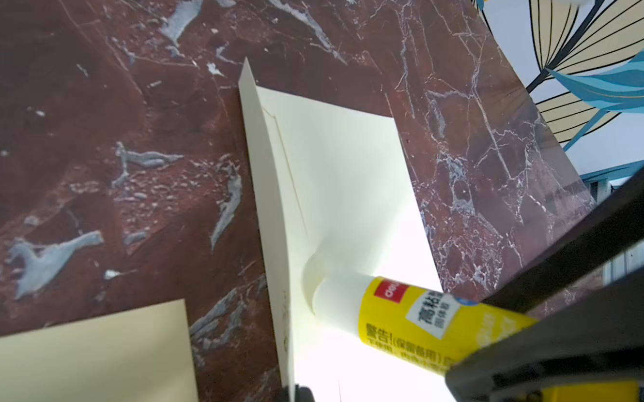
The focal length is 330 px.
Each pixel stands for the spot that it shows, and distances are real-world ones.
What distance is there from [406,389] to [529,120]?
0.344 meters

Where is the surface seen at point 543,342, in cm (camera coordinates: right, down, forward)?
(4.8, 2.9, 7.5)

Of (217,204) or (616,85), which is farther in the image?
(616,85)

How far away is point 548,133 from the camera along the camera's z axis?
0.413 metres

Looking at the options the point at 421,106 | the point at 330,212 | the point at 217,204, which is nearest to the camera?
the point at 217,204

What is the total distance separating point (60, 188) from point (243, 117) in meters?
0.078

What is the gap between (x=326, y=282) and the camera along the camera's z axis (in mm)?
137

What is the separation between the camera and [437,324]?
106mm

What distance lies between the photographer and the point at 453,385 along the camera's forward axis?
0.098m

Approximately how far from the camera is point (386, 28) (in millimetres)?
260

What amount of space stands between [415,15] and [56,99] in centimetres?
28.3

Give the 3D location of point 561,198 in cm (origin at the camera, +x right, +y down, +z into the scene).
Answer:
(25.0, -0.1, 37.1)

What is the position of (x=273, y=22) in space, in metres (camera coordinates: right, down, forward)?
(-0.028, -0.093, 0.185)

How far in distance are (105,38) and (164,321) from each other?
0.104 m

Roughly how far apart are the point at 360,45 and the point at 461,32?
173mm

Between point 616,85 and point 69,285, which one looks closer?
point 69,285

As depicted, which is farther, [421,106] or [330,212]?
[421,106]

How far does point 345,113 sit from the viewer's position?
0.197m

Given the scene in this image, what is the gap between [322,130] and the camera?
0.591 feet

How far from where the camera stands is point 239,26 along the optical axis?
168 millimetres

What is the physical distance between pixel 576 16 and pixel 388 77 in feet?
1.087

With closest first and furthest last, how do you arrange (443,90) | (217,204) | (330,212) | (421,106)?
(217,204) → (330,212) → (421,106) → (443,90)

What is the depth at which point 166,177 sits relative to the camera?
120mm
